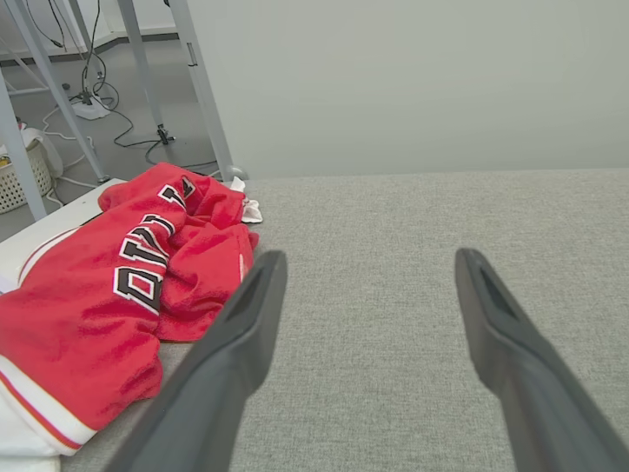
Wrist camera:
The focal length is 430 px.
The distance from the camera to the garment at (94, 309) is 26 centimetres.
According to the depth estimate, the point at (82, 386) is 24 centimetres from the camera.
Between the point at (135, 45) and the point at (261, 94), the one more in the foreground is the point at (261, 94).
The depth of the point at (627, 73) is 50 centimetres.
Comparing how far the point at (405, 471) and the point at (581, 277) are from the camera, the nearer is the point at (405, 471).
